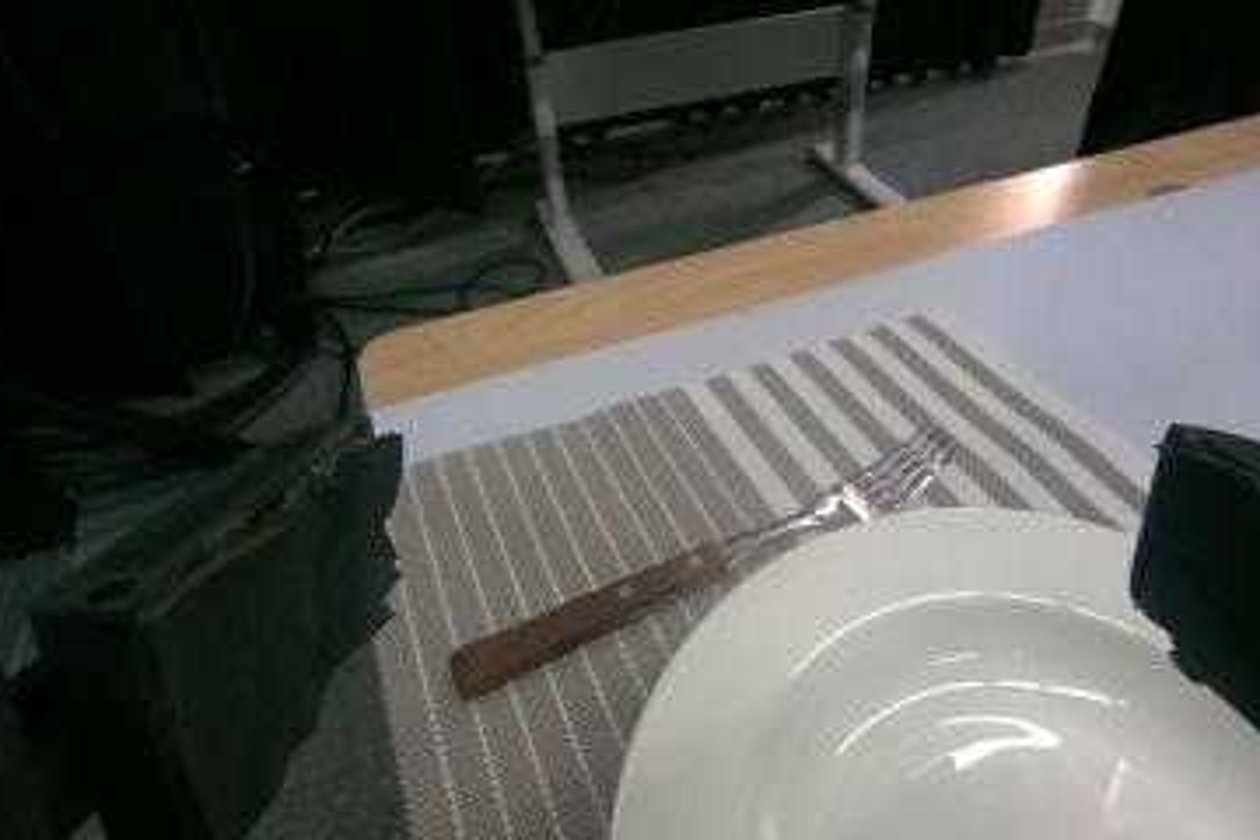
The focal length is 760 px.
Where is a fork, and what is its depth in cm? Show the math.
Pixel: (719, 558)
Opposite edges: (456, 687), (953, 445)
Size in the image = sqrt((953 - 456)^2 + (687 - 445)^2) = 553 px
Real size ≈ 21.6 cm
Distance from the camera = focal length * real size / size in the image = 760 * 21.6 / 553 = 29.7 cm
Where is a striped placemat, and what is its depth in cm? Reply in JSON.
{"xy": [649, 474], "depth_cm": 31.6}
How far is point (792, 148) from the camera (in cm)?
202.1
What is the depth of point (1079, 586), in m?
0.23
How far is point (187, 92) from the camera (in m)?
1.04
